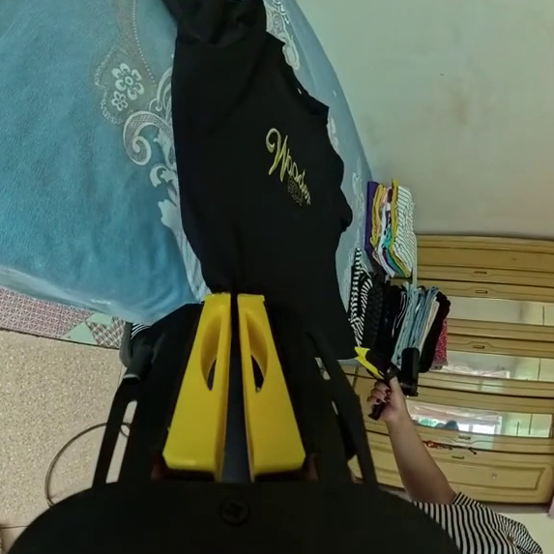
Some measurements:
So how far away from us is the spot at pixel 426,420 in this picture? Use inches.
59.4
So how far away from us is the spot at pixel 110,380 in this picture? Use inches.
25.5
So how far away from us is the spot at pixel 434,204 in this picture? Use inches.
59.9
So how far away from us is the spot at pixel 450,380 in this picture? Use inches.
60.1
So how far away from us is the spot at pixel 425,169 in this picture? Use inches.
49.9
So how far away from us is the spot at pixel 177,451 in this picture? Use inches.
2.2
